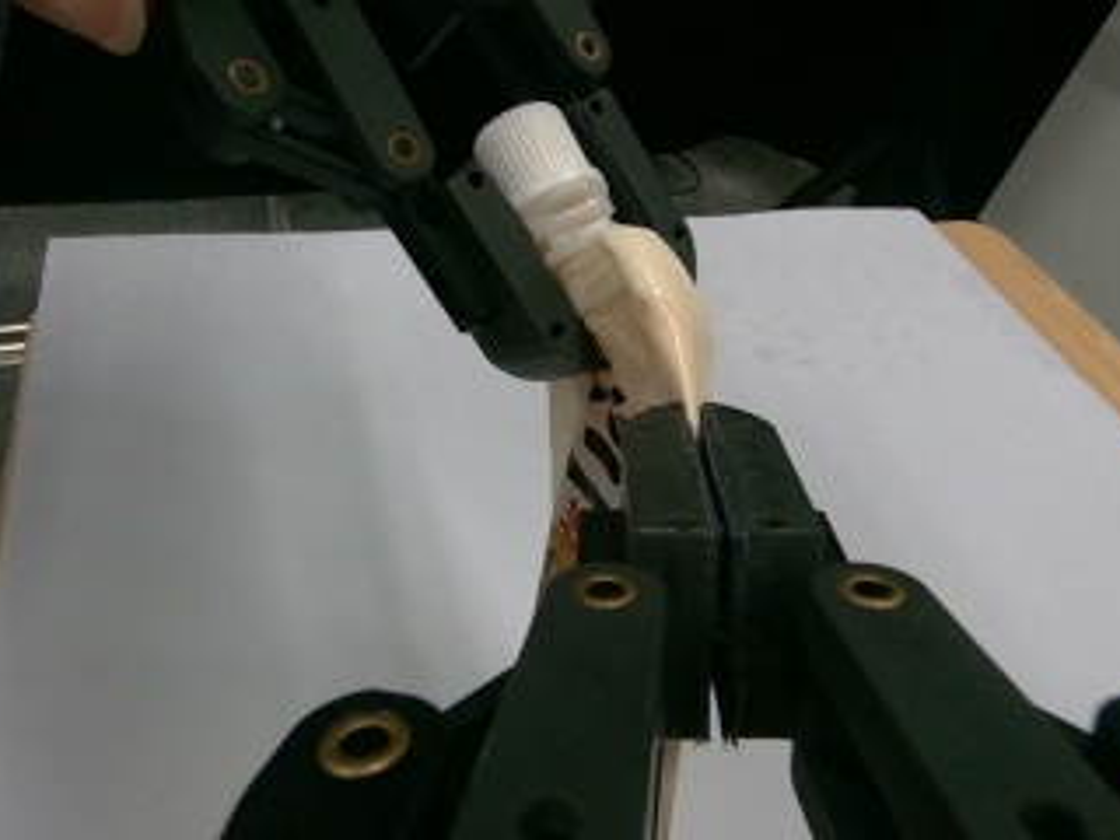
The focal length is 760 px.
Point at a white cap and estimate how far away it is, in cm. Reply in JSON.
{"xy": [526, 148], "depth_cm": 12.6}
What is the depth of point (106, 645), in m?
0.236
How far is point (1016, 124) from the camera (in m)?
1.276
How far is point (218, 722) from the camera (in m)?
0.227
